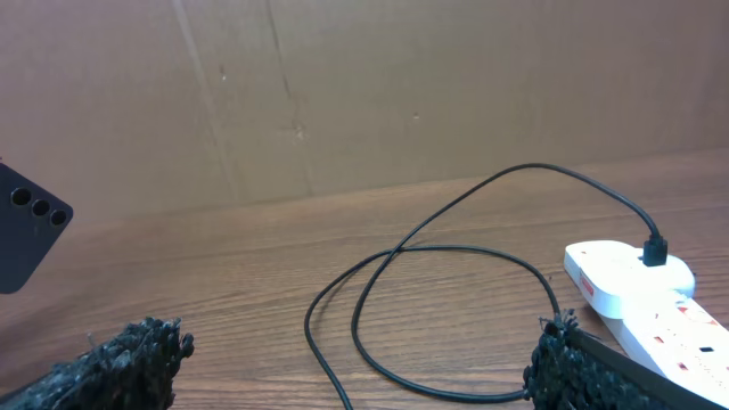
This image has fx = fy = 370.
1. Which direction, right or left, in the camera's frame, would you tell someone to slide the gripper so it sits level with the power strip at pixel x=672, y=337 side to side?
right
2. To tow the connector toward the nearer side edge of the picture, do you pull it left?
no
3. If the gripper moved a little to the right in this view, would it get closer to the connector?
yes
